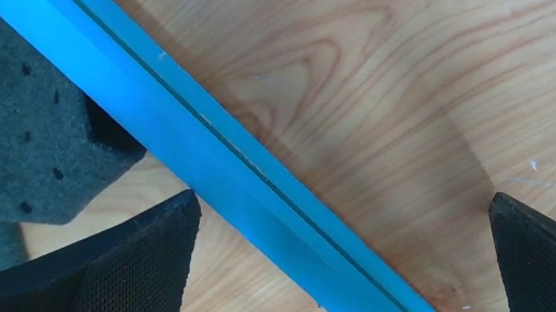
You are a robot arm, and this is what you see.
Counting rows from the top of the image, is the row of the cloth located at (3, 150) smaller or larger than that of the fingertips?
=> Smaller
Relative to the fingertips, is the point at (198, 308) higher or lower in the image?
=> Lower
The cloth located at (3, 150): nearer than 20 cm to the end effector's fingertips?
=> Yes
